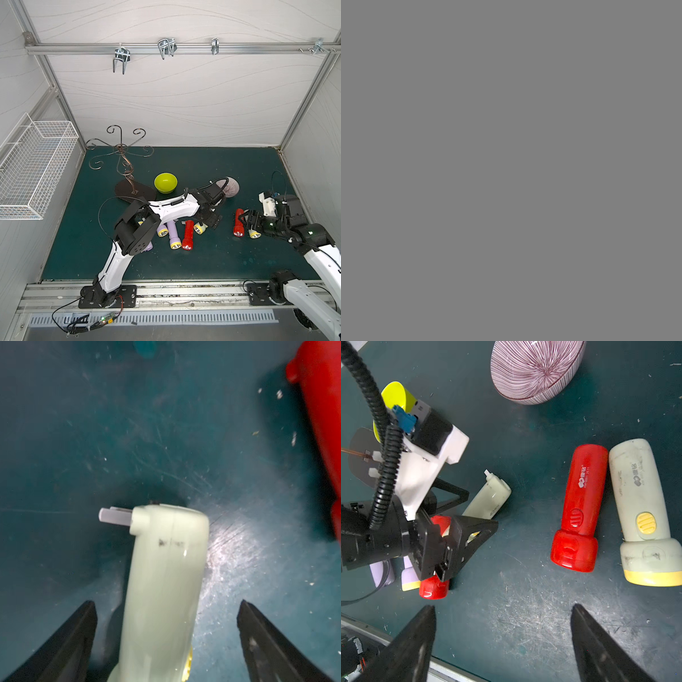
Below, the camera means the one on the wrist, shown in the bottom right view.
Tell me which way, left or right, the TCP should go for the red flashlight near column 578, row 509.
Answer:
Measured against the claw, the red flashlight near column 578, row 509 lies right.
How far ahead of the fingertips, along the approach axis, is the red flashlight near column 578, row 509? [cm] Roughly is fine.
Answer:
Looking down the gripper's axis, the fingertips are behind the red flashlight near column 578, row 509 by 11 cm.
